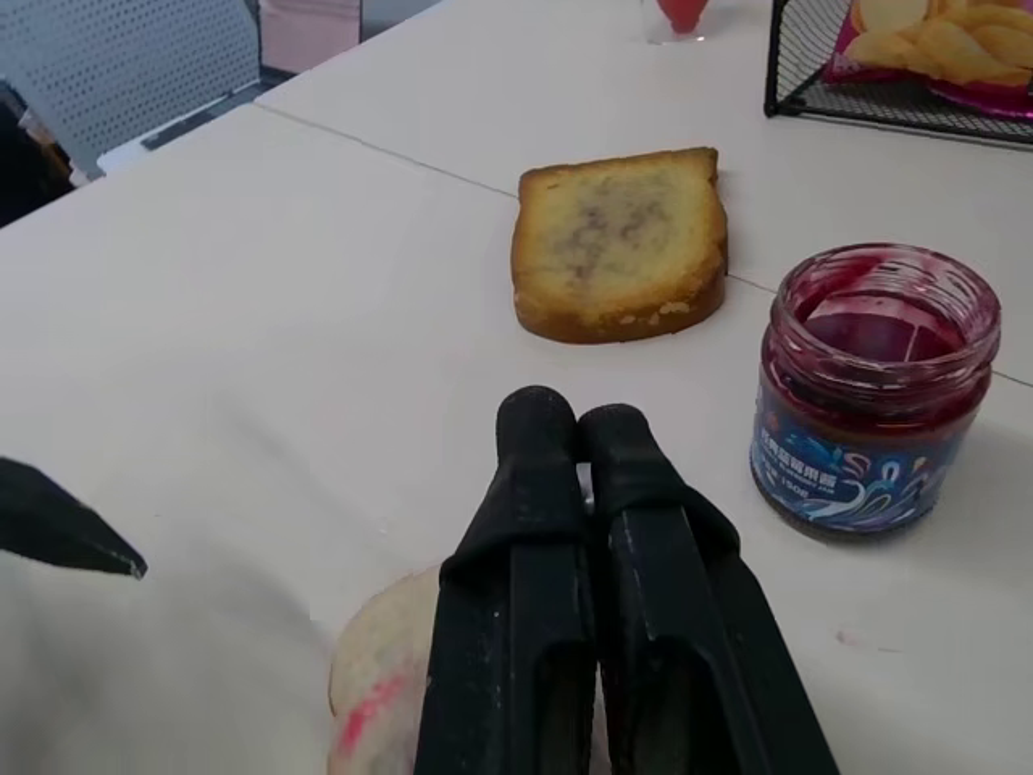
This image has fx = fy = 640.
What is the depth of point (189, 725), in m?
0.21
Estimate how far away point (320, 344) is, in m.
0.33
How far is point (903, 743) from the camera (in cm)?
16.5
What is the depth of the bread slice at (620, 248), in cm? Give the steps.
Real span ≈ 10.1 cm
Opposite edges: (512, 260), (725, 237)
Span in pixels = √((725 - 512)² + (260 - 237)²) = 214 px
Distance from the camera = focal length × real span / span in pixels = 640 × 10.1 / 214 = 30.2 cm
